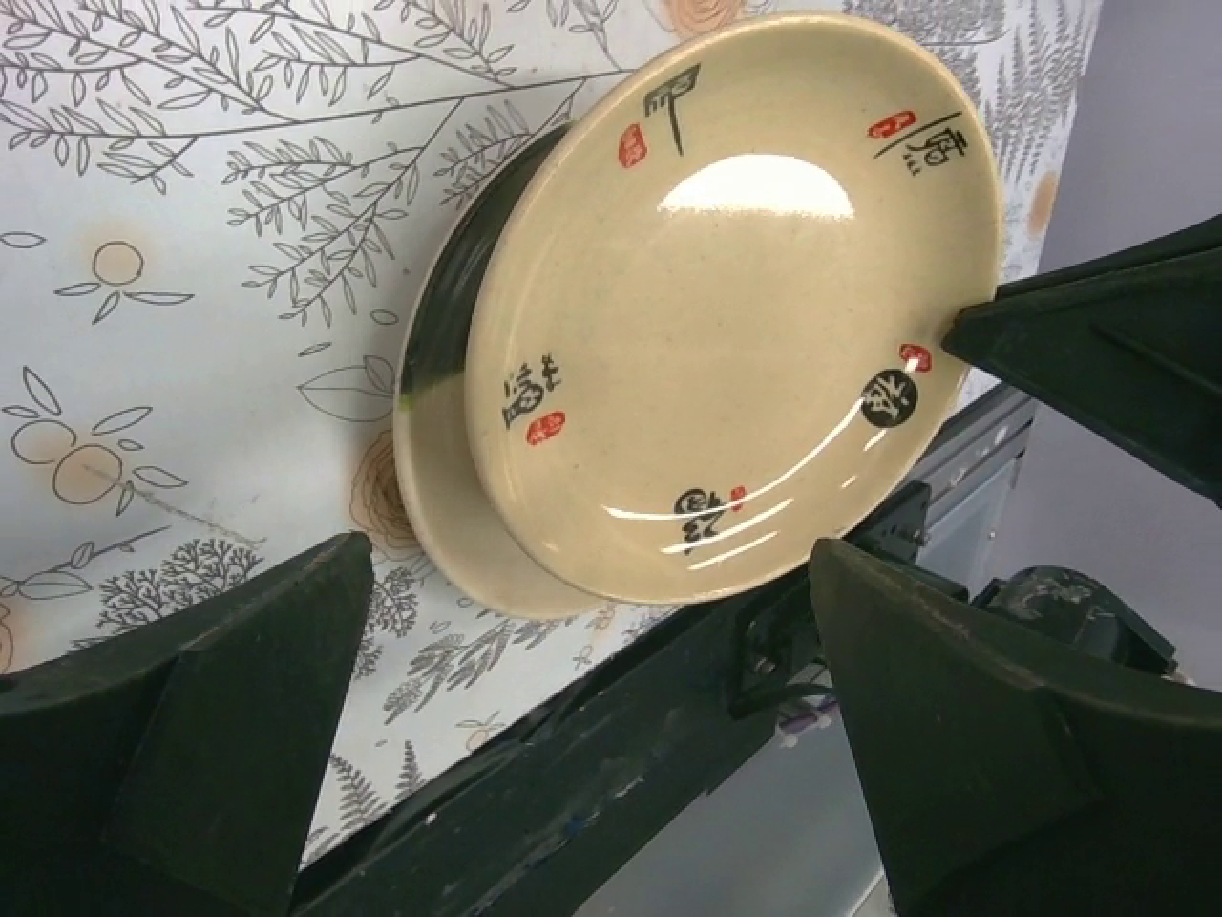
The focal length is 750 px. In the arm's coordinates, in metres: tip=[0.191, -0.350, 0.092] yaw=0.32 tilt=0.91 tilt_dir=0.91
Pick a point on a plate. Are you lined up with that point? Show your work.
Plate: pixel (745, 325)
Spot straight below the gripper: (427, 475)
Error right in the image ≈ 0.080 m
Error up in the image ≈ 0.029 m
Image right, in the arm's axes = (cos(yaw), sin(yaw)) = (cos(0.32), sin(0.32)) = (0.949, 0.315)
Image up, in the arm's axes = (-sin(yaw), cos(yaw)) = (-0.315, 0.949)
Move = error right × image right + error up × image up = 0.080 × (0.949, 0.315) + 0.029 × (-0.315, 0.949) = (0.067, 0.053) m
Goal = tip + move = (0.191, -0.350) + (0.067, 0.053) = (0.258, -0.297) m
Distance to move = √(0.067² + 0.053²) = 0.085 m
Lined up (within 0.02 m)? 0.085 ≥ 0.02, so no
